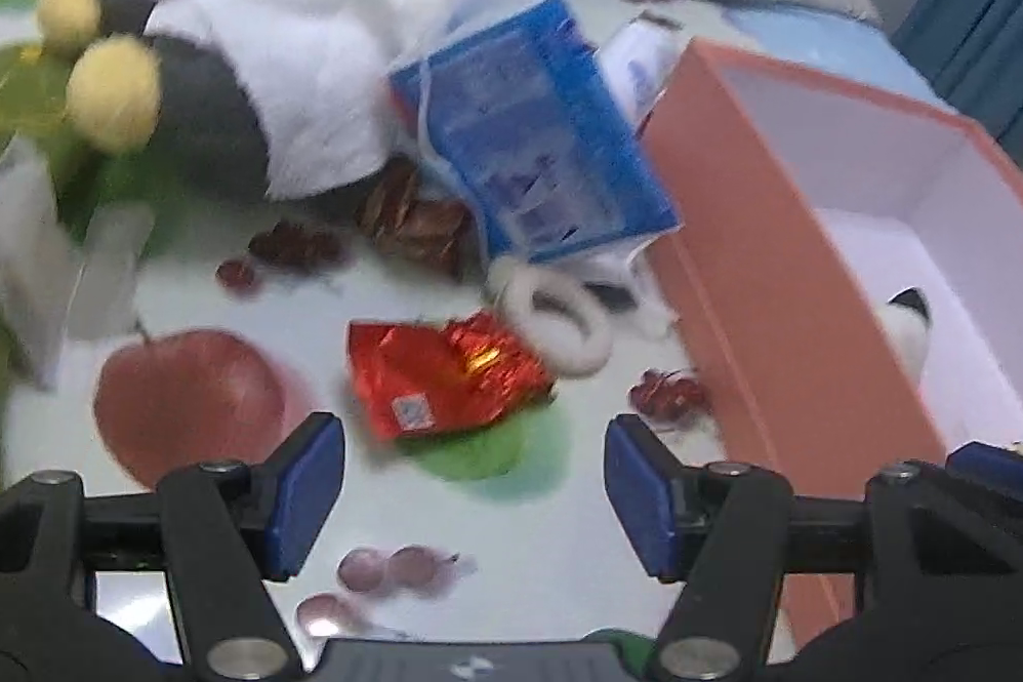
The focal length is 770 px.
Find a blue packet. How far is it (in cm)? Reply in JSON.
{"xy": [520, 124], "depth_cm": 36.9}
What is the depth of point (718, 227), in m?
0.416
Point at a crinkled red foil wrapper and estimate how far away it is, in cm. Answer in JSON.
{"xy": [463, 374], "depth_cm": 35.6}
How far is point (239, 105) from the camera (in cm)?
32.3
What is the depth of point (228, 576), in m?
0.074
